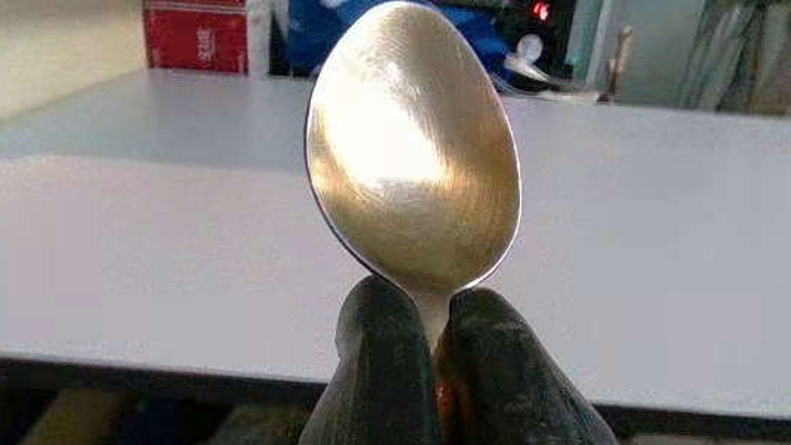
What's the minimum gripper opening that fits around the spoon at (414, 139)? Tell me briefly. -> To grasp the spoon at (414, 139), the gripper must open about 5.3cm.
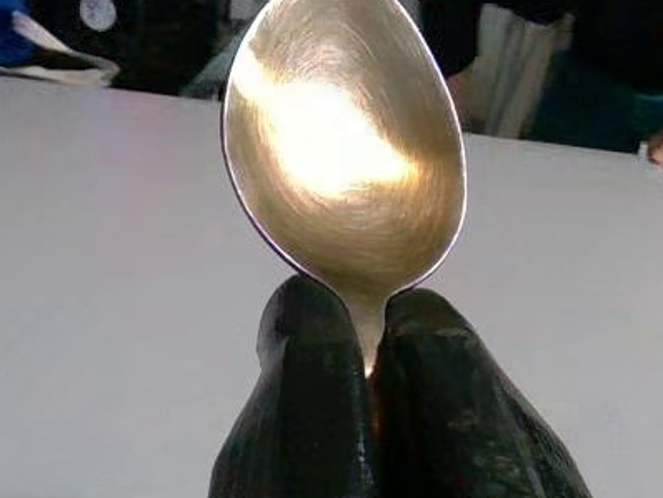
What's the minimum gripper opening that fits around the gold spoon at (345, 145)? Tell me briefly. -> To grasp the gold spoon at (345, 145), the gripper must open about 5.2cm.
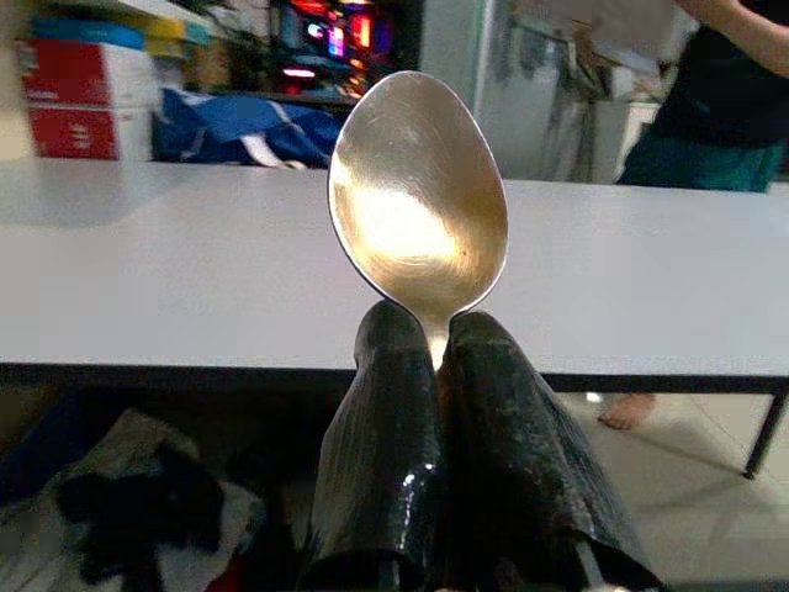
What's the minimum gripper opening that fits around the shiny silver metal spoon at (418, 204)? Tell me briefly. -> To grasp the shiny silver metal spoon at (418, 204), the gripper must open about 5.2cm.
